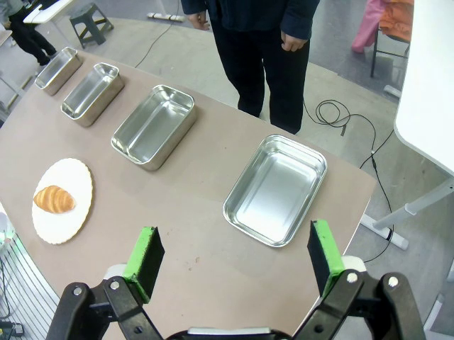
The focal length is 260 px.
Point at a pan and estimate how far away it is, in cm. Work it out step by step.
Location: (275, 190)
Edge pixels: (242, 171), (308, 207)
Apparent size = sqrt((308 - 242)**2 + (207 - 171)**2) = 75 px
Real size ~ 13.5 cm
Distance = focal length * real size / apparent size = 260 * 13.5 / 75 = 46.8 cm
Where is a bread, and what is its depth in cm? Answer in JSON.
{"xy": [54, 199], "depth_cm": 50.6}
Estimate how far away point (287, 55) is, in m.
0.843
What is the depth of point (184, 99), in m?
0.543
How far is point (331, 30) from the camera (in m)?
1.820
